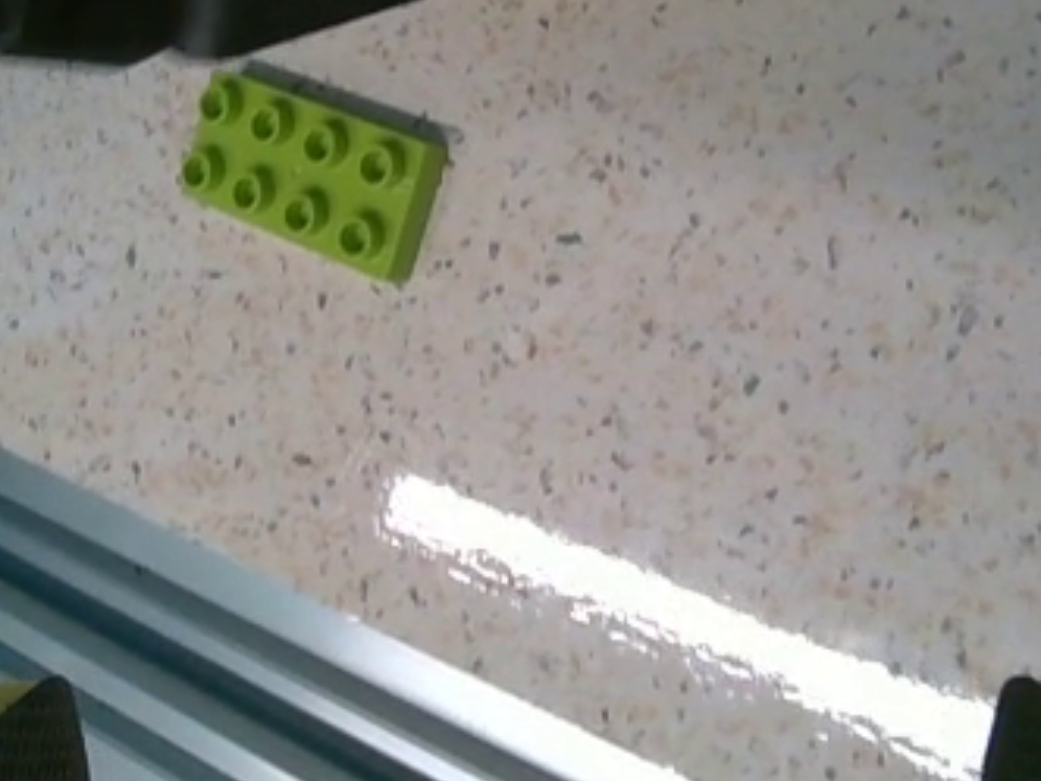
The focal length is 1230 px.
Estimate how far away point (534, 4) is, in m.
0.26
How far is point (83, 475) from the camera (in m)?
0.32
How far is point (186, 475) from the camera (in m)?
0.30
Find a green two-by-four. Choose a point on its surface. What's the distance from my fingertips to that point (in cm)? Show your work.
Where the fingertips would meet: pixel (534, 741), depth: about 9.3 cm
Green two-by-four: pixel (315, 174), depth: about 27.3 cm
Forward = object depth - fingertip depth = 27.3 - 9.3 = 18.0 cm
Right of the fingertips: about -4.6 cm
Down from the fingertips: about -5.9 cm
Total distance = sqrt(forward^2 + right^2 + down^2) = sqrt(18.0^2 + (-4.6)^2 + (-5.9)^2) = 19.5 cm
